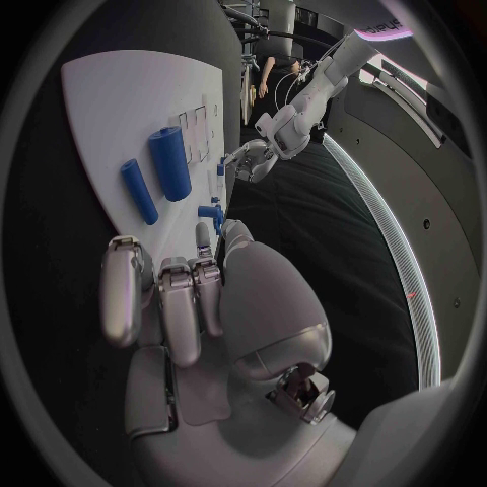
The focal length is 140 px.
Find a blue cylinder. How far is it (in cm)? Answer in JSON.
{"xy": [166, 146], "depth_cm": 10.9}
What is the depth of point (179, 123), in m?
0.14
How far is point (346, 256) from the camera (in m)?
0.89
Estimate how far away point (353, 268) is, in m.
0.83
